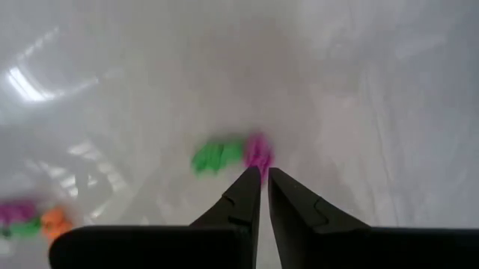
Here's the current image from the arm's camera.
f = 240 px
<question>hmm, the small green plastic decoration at (220, 153)... left of my hand or right?</question>
<answer>left</answer>
<question>So how far away from us is the small green plastic decoration at (220, 153) in this picture? I need it in centimeters.</question>
<answer>15.0 cm</answer>
